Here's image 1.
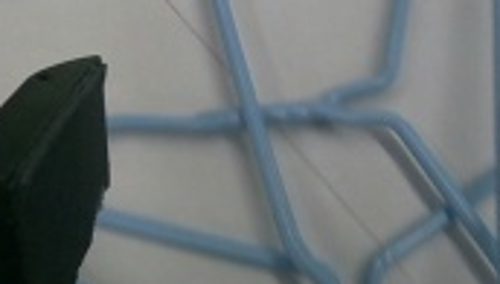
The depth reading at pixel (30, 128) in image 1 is 3.0 inches.
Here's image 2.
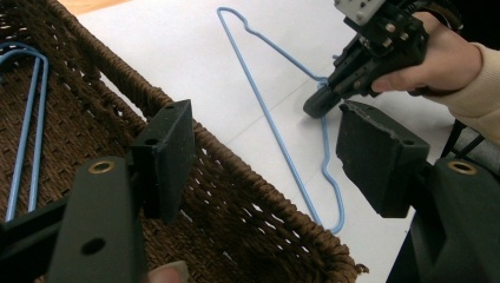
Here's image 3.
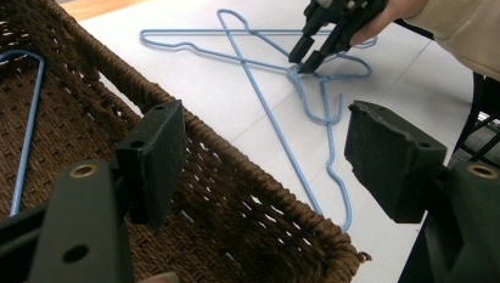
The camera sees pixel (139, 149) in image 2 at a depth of 3.0 inches.
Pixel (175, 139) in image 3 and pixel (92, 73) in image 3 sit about 6.7 inches from each other.
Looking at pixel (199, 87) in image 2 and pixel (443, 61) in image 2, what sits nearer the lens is pixel (443, 61) in image 2.
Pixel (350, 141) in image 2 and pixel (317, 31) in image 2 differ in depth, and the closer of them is pixel (350, 141) in image 2.
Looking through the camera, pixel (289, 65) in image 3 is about 15.3 inches away.
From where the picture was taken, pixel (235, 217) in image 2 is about 6.4 inches away.
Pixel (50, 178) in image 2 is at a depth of 8.8 inches.
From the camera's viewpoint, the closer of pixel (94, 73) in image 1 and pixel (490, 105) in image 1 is pixel (94, 73) in image 1.
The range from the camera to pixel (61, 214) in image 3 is 2.3 inches.
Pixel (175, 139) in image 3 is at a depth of 4.0 inches.
